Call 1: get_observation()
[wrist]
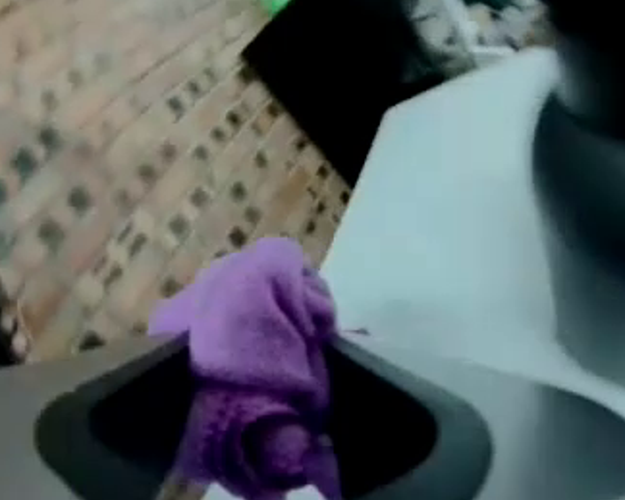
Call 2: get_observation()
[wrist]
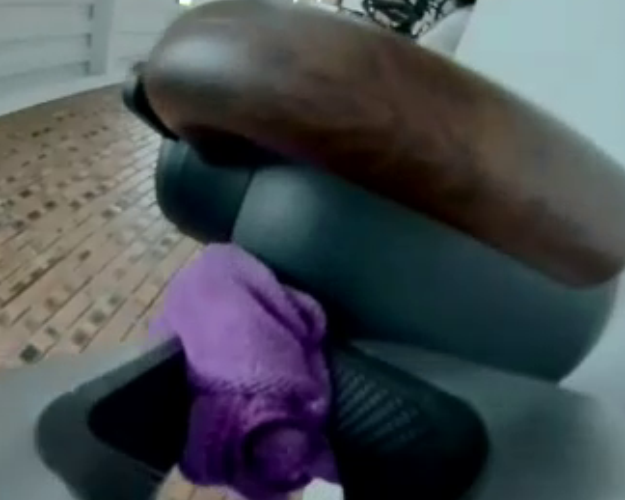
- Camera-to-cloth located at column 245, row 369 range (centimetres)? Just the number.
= 8
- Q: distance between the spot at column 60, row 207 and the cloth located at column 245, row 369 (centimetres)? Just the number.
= 106
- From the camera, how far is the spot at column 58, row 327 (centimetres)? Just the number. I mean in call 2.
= 54
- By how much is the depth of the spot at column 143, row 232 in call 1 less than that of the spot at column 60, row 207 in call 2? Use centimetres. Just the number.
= 25
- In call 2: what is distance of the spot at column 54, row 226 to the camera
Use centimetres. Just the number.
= 69
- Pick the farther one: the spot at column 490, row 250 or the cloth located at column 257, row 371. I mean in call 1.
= spot at column 490, row 250
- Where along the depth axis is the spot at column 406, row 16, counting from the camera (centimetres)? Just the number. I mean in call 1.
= 42
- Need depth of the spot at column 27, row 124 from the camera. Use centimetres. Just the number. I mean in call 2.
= 91
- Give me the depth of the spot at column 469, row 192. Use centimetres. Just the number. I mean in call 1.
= 31
